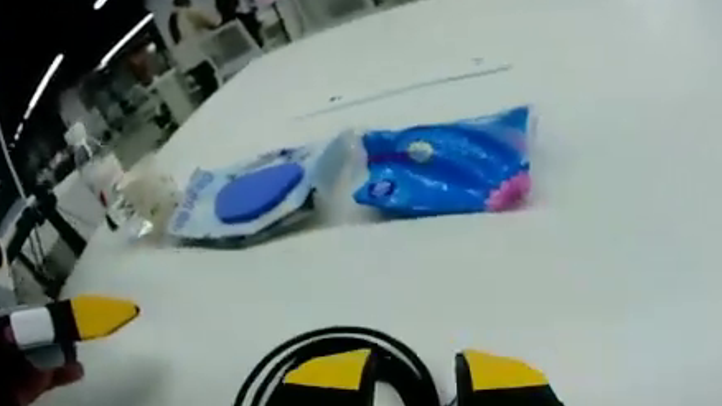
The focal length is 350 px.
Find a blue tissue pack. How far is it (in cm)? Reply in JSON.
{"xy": [465, 164], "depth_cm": 24.8}
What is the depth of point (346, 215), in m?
0.269
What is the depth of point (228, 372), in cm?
18.5
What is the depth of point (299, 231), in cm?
27.2
